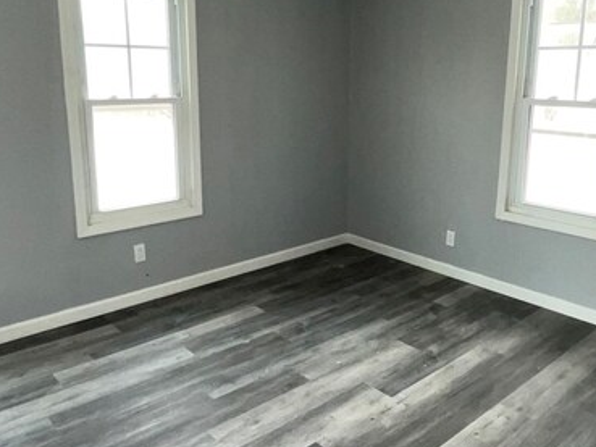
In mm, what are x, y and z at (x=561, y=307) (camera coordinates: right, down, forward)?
(1744, 550, 3468)

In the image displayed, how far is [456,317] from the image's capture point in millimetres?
3459

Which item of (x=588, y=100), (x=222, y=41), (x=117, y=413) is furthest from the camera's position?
(x=222, y=41)

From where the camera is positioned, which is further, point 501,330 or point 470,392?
point 501,330

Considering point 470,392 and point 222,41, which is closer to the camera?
point 470,392

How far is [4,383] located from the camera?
2.81m

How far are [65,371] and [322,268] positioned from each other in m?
2.05

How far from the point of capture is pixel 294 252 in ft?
15.0

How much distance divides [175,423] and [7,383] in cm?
95

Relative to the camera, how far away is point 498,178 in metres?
3.63

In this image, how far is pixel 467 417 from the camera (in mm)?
2489

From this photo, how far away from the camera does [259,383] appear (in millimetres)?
2783

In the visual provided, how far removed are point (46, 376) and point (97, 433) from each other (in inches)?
23.8

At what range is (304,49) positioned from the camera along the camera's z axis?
417 cm

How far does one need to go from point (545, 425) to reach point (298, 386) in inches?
46.0

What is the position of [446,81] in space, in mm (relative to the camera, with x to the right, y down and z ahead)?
(1102, -1054, 3814)

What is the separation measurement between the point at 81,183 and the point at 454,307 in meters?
2.51

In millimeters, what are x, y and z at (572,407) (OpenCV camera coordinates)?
(1312, 872, 2531)

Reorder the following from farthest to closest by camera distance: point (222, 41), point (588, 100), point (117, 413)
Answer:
point (222, 41) > point (588, 100) > point (117, 413)

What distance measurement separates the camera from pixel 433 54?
385 cm

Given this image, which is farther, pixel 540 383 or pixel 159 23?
pixel 159 23

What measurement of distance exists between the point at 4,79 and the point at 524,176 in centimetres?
321

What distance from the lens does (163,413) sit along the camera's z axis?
256cm
